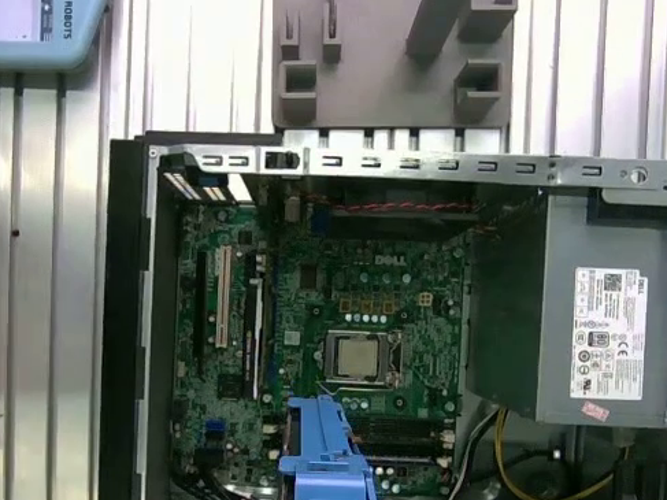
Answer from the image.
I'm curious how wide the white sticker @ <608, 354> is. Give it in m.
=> 0.043 meters.
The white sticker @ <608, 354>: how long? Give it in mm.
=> 78 millimeters.
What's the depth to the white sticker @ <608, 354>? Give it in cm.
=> 32.2 centimeters.
